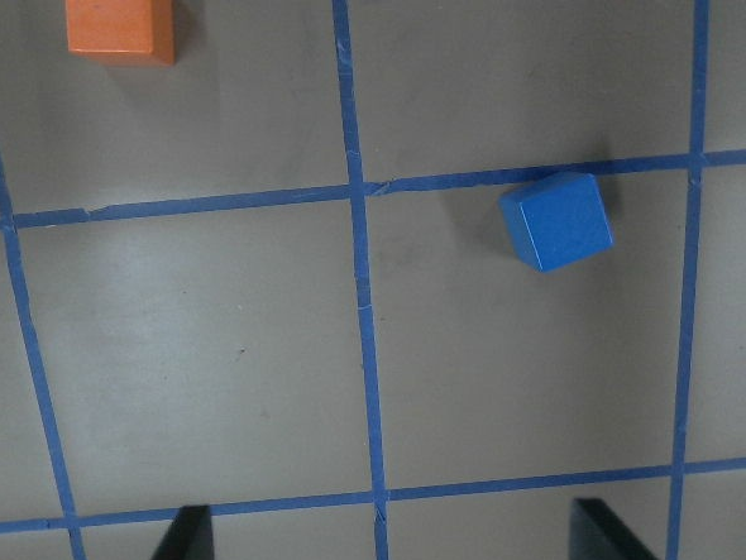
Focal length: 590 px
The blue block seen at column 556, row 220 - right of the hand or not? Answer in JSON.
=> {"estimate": true}
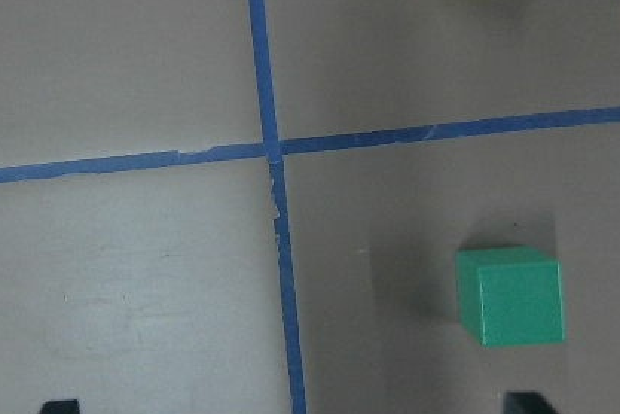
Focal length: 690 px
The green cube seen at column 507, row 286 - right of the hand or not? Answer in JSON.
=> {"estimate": true}
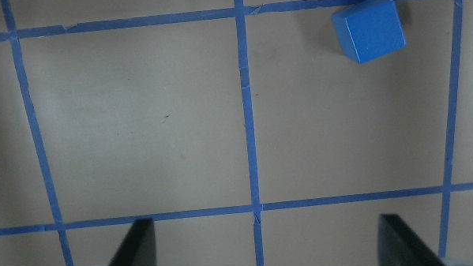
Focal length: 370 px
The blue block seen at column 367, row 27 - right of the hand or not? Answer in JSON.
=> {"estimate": true}
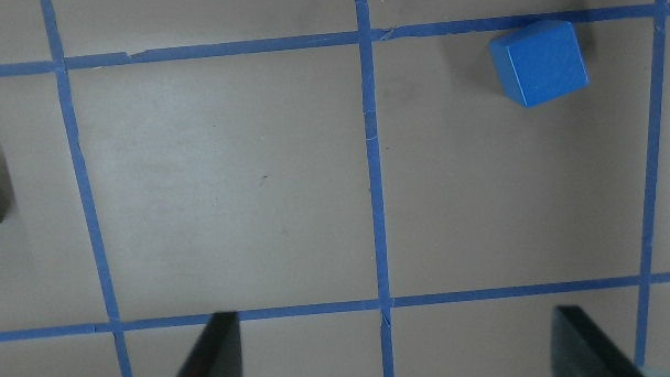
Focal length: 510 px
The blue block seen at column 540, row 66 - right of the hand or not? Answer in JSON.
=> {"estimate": true}
